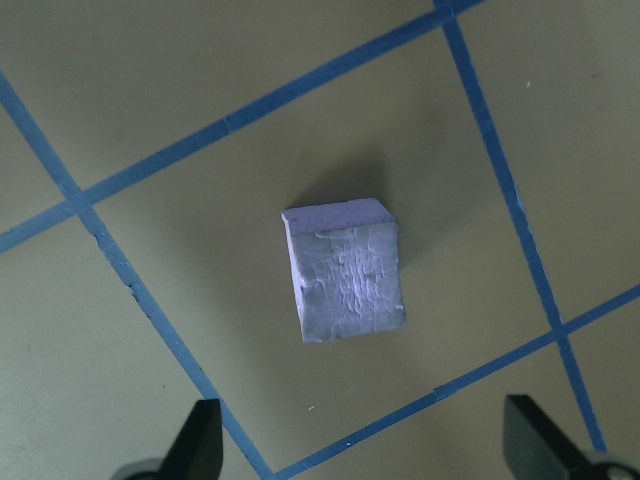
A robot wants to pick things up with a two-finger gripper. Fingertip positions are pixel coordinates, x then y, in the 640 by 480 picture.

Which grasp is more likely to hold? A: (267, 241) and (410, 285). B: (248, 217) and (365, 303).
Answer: A

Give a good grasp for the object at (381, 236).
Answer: [[275, 274], [403, 254]]

